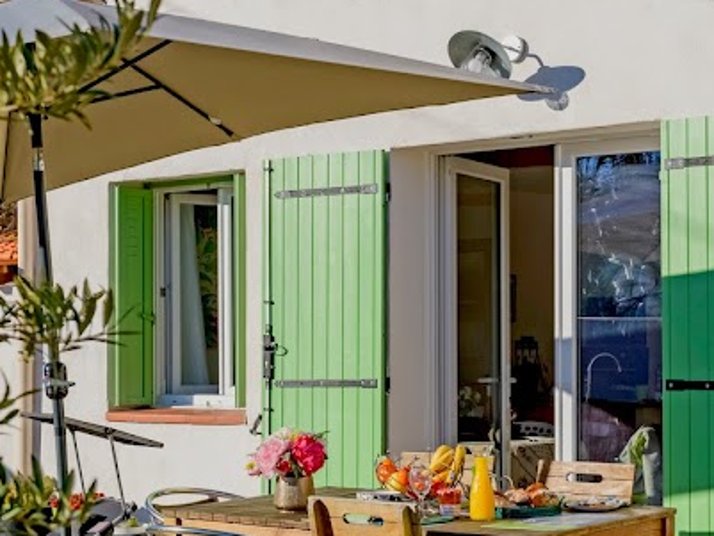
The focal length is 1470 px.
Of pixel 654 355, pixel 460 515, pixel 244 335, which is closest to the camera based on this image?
pixel 460 515

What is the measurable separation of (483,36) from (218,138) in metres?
1.77

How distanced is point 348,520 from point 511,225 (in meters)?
4.16

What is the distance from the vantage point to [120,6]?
1380 millimetres

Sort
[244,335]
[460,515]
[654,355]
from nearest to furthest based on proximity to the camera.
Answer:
1. [460,515]
2. [654,355]
3. [244,335]

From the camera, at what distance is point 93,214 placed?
8.90 metres

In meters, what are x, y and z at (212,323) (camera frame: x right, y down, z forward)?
(-0.86, 0.33, 8.80)

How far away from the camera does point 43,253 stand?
4.40 m

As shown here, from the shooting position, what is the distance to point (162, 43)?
4.76 m

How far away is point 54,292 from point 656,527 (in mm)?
3946

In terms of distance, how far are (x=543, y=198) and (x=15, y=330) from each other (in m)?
7.25

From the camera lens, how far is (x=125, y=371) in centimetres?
873

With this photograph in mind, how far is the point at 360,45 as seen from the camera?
25.2ft

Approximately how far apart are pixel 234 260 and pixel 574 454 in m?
2.47

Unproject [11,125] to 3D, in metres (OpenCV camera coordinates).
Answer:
(-1.27, -0.52, 5.47)

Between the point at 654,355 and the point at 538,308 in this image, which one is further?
the point at 538,308

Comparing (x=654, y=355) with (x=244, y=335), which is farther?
(x=244, y=335)

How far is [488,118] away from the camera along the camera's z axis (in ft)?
23.4

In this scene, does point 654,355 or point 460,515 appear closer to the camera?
point 460,515

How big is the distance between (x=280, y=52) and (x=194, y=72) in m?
0.64

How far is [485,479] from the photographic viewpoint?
16.2ft

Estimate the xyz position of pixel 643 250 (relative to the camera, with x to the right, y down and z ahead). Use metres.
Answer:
(1.34, -0.08, 6.86)

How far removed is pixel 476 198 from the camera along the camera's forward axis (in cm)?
792
